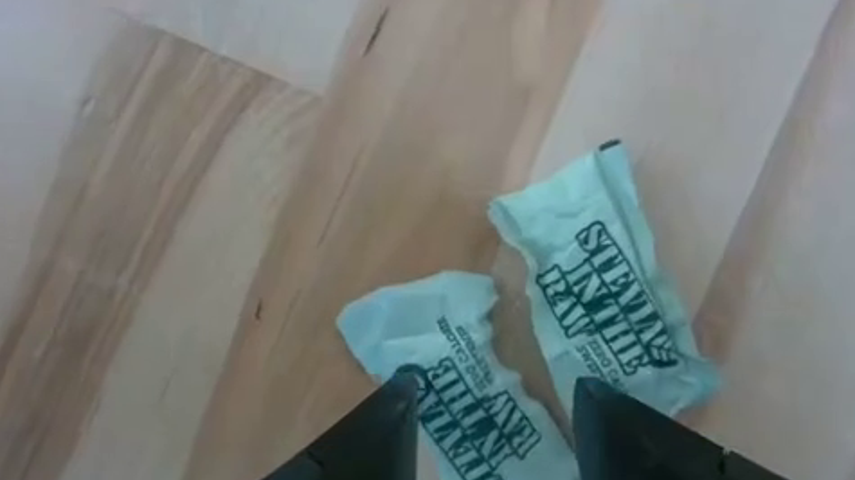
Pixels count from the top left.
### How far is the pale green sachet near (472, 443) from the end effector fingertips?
13 mm.

